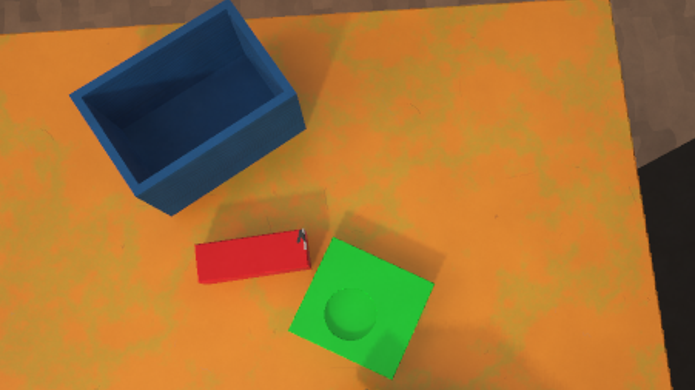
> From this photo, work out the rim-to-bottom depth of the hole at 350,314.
about 0.4 cm
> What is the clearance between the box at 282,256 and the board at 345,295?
about 0.4 cm
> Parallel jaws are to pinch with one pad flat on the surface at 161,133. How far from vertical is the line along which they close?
about 0°
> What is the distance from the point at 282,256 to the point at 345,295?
about 4.5 cm
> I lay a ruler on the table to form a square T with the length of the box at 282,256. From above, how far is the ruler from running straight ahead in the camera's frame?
about 8°
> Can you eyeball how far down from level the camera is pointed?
about 77°
